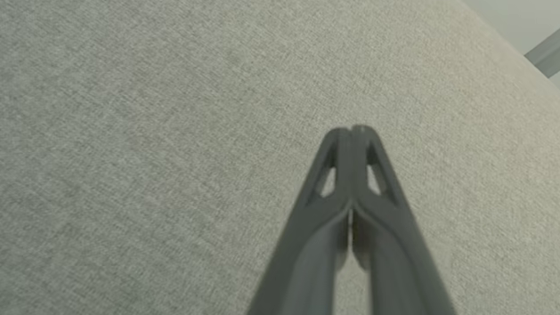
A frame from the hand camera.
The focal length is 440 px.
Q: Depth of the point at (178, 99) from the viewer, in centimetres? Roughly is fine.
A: About 20 centimetres.
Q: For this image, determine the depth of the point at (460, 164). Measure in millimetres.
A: About 271 millimetres.
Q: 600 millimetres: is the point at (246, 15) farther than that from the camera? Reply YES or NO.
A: NO.
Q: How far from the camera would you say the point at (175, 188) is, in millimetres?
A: About 184 millimetres.
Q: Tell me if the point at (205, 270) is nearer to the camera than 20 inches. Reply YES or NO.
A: YES.
